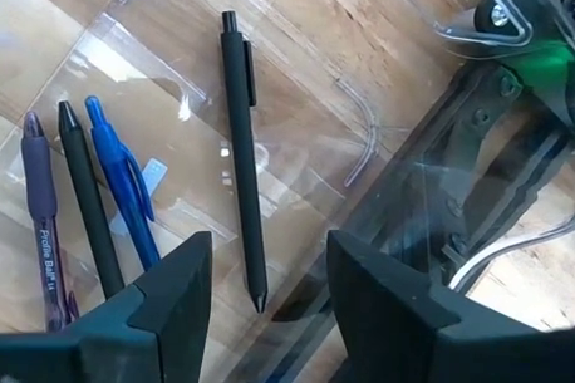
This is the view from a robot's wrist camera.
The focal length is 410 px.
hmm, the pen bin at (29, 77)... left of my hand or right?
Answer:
Left
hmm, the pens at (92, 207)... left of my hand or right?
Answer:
Left
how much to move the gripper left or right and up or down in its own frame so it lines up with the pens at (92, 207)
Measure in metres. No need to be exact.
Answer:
Left: 0.08 metres; down: 0.02 metres
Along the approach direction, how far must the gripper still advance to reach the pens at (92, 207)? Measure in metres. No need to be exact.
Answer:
About 0.07 metres
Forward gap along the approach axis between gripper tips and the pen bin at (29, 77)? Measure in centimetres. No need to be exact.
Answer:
About 9 centimetres
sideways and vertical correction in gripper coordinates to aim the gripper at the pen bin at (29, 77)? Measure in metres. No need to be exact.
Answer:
Left: 0.10 metres; up: 0.04 metres
